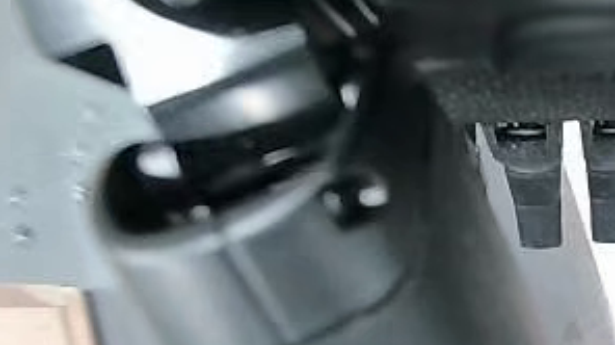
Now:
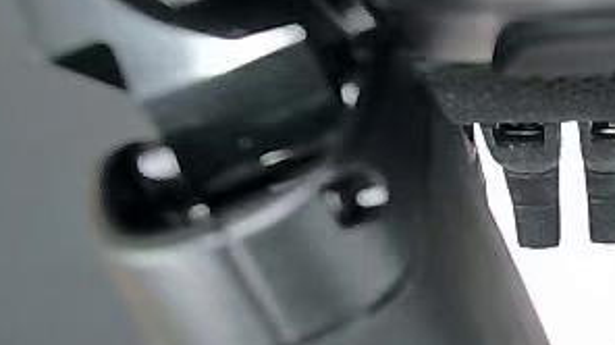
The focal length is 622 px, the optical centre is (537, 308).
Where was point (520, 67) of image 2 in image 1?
on the gripper
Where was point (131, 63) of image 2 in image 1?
on the gripper
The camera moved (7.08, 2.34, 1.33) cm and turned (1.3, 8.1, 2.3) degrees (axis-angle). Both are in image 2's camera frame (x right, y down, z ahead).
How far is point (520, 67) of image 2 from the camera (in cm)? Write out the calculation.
In image 1: it moves with the camera, so can't triangulate
Depth by eye ≈ 6.4 cm
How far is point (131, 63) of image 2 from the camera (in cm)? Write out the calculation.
In image 1: it moves with the camera, so can't triangulate
Depth by eye ≈ 5.1 cm
